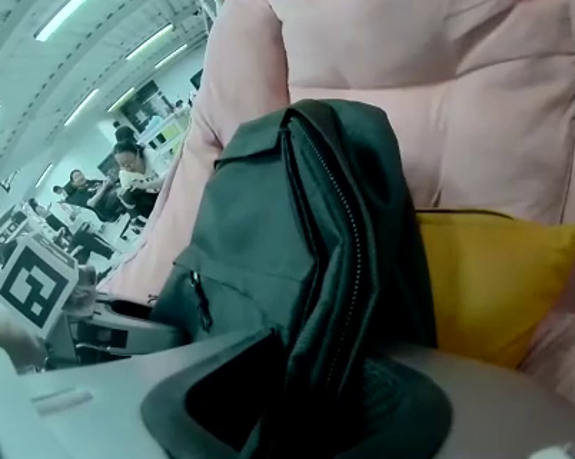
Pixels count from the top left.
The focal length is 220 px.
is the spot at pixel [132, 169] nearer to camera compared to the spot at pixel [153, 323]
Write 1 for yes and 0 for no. 0
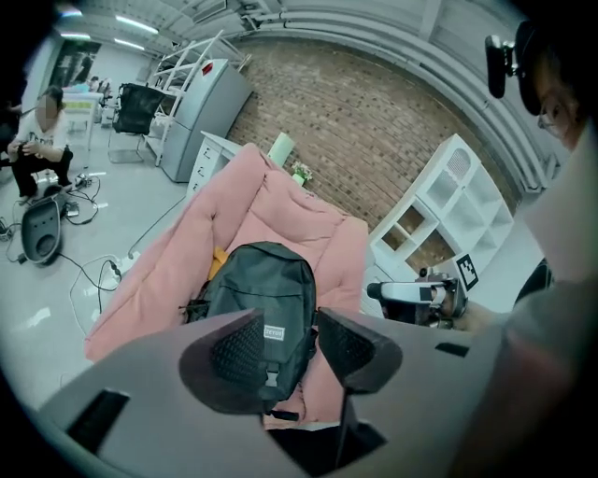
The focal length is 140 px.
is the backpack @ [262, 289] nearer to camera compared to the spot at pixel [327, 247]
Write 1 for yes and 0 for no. 1
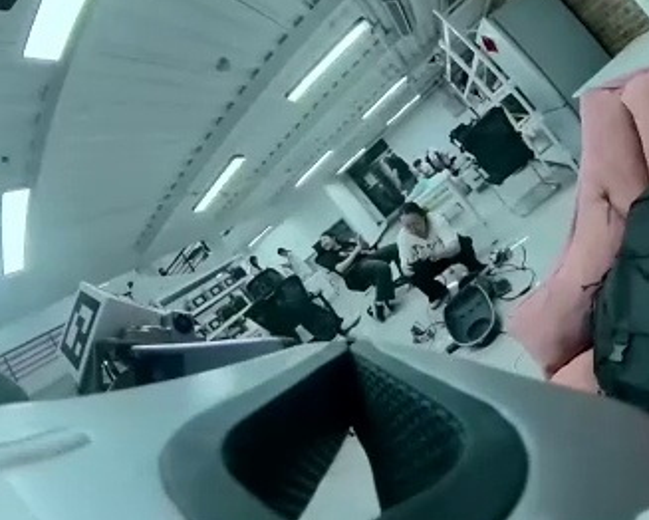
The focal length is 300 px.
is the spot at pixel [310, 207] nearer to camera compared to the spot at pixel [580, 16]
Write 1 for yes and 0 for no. 0
